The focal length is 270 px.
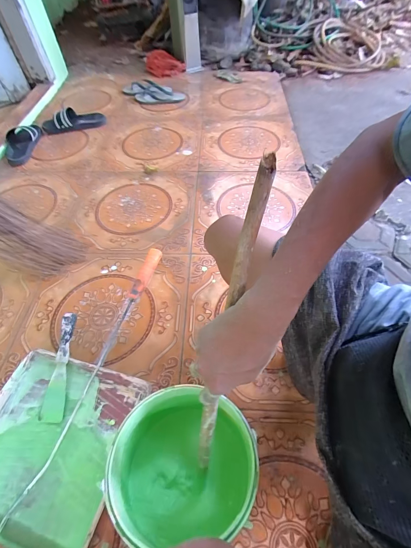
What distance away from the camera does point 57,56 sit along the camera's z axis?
1506 mm

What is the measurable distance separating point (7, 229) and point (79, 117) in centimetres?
87.4

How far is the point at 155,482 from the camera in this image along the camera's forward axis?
409mm

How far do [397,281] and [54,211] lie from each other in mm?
1076

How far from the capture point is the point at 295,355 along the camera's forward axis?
1.410 feet

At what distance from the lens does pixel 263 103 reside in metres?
1.329

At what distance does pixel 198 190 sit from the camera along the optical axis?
0.967 m

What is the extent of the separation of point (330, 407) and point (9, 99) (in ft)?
6.809

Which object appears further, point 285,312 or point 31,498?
point 31,498

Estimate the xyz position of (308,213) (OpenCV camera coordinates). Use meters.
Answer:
(0.107, -0.062, 0.285)

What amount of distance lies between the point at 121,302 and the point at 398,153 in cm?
62.9

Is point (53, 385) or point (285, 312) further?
point (53, 385)

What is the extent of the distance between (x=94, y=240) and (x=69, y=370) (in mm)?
412

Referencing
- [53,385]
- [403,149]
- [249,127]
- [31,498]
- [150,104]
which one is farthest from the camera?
[150,104]

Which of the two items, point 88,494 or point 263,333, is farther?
point 88,494

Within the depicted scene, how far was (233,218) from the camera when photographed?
0.530 m

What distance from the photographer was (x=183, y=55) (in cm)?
165.6

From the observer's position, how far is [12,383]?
54.4 centimetres

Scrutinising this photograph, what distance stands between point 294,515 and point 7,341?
69.3 cm

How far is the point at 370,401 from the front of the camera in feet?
0.875

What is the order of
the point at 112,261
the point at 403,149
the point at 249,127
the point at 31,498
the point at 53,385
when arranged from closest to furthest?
the point at 403,149 → the point at 31,498 → the point at 53,385 → the point at 112,261 → the point at 249,127

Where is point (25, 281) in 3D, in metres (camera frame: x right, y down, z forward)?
(-0.490, 0.020, 0.748)

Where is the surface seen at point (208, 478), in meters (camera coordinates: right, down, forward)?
(0.005, 0.306, 0.411)
